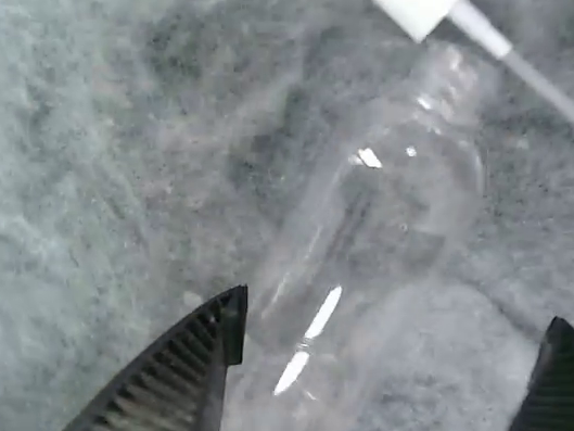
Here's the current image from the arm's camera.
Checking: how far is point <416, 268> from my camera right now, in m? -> 0.156 m.
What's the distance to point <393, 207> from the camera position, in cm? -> 15.2 cm.
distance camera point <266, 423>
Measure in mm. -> 178 mm.
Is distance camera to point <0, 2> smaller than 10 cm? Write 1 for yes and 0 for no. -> 0
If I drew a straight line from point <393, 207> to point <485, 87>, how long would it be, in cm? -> 4.4 cm.
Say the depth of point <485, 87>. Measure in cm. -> 14.1 cm.
